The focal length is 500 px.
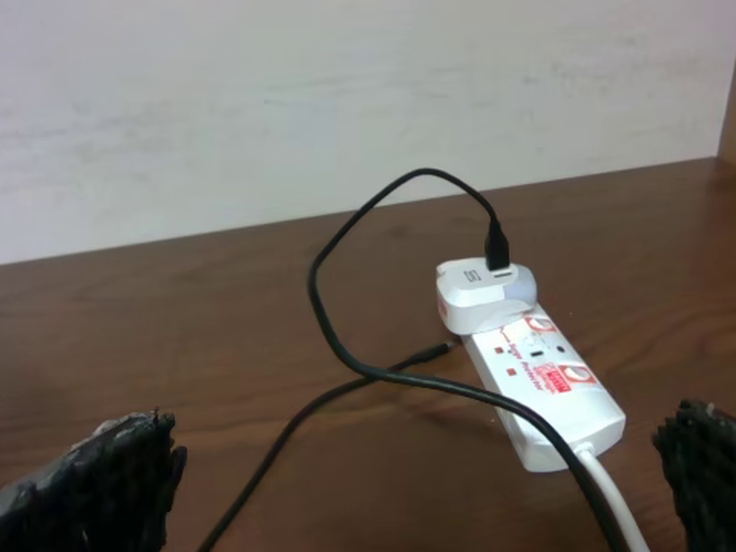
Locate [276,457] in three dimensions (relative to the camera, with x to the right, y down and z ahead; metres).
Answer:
(-0.055, 0.111, 0.309)

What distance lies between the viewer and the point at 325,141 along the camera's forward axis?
22.37 inches

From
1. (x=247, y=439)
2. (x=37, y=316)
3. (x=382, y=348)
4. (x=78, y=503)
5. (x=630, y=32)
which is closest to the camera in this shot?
(x=78, y=503)

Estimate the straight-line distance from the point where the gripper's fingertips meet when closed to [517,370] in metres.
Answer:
0.22

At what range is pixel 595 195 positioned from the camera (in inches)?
22.29

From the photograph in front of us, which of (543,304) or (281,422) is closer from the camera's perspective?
(281,422)

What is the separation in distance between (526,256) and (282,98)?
30.7 centimetres

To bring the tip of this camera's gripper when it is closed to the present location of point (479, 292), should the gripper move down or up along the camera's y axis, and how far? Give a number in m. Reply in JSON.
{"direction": "up", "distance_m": 0.024}

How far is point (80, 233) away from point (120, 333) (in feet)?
0.67

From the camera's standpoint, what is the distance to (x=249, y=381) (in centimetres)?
37.2

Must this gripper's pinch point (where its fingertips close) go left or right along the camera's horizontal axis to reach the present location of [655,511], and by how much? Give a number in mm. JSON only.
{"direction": "right", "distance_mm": 138}

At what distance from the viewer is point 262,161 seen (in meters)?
0.57

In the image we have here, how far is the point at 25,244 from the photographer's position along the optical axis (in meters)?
0.59

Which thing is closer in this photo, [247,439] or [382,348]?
[247,439]

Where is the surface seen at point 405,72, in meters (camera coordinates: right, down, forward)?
(0.042, -0.223, 0.541)

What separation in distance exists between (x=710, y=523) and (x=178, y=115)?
1.864ft

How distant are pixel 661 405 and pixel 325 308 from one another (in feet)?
0.88

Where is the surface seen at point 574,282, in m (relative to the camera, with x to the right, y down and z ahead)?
(0.179, 0.006, 0.419)

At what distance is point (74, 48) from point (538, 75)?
0.48 m

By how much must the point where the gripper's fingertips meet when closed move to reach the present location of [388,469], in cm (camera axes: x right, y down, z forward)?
(0.5, 7.8, 19.3)

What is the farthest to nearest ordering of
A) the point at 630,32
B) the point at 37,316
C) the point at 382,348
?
the point at 630,32
the point at 37,316
the point at 382,348

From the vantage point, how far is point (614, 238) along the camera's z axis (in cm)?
47.4

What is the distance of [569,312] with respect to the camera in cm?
38.7

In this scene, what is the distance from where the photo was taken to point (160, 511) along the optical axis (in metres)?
0.10

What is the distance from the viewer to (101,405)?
373 millimetres

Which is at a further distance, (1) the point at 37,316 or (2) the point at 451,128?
(2) the point at 451,128

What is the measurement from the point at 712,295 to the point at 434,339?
0.23 metres
